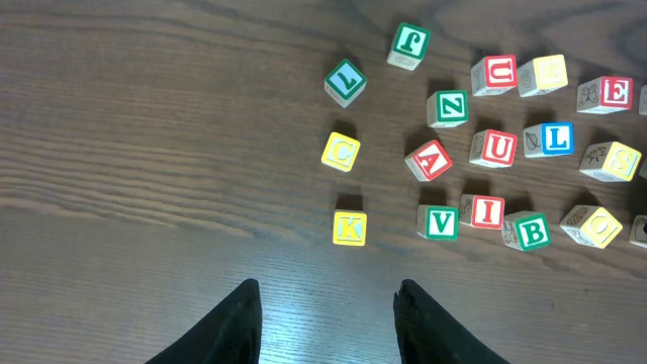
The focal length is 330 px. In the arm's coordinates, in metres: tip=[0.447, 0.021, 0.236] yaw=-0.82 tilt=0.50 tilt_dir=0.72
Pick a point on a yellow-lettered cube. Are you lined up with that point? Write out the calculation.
Yellow-lettered cube: at (342, 146)
Spot straight below the gripper: (320, 226)
Error right in the picture ≈ 0.019 m
Error up in the picture ≈ 0.078 m
Picture right, in the arm's axes = (cos(yaw), sin(yaw)) = (cos(-0.82), sin(-0.82)) = (0.682, -0.731)
Picture up, in the arm's axes = (-sin(yaw), cos(yaw)) = (0.731, 0.682)
Move = error right · picture right + error up · picture up = 0.019 · (0.682, -0.731) + 0.078 · (0.731, 0.682) = (0.070, 0.039) m
Goal = tip + move = (0.447, 0.021) + (0.070, 0.039) = (0.517, 0.060) m
Length of the move = √(0.070² + 0.039²) = 0.080 m
Lined up (within 0.02 m)? 0.080 ≥ 0.02, so no
